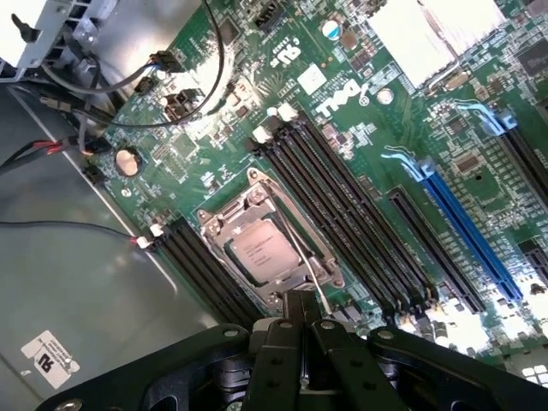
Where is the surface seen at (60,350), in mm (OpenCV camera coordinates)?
(-128, 85, 200)

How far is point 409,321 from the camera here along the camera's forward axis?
0.688 feet

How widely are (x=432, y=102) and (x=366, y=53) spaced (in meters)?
0.04

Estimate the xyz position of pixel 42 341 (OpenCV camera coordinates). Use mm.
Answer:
(-136, 78, 196)

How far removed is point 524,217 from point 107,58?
29.4 centimetres

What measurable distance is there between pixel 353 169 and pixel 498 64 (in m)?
0.09

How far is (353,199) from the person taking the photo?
0.687 feet

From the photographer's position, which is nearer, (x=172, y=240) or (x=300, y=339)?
(x=300, y=339)

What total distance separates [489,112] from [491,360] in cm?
16.4

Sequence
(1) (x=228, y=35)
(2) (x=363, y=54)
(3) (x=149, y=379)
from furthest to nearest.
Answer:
1. (1) (x=228, y=35)
2. (2) (x=363, y=54)
3. (3) (x=149, y=379)

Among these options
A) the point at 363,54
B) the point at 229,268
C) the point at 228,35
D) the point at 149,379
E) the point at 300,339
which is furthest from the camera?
the point at 229,268

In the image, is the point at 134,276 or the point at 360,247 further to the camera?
the point at 134,276

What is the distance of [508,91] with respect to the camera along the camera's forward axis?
6.43 inches

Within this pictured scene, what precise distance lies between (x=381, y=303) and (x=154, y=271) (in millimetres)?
179

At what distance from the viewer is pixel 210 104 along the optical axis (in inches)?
8.62

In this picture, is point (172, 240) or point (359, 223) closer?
point (359, 223)

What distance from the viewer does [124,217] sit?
28.2 centimetres

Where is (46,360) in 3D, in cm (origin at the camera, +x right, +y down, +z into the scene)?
(-13.2, 8.7, 19.3)

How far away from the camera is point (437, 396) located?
0.09 meters

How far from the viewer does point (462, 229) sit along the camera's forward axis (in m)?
0.18

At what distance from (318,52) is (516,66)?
96mm

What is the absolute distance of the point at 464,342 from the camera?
221mm

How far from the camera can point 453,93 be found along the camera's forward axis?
17.1cm
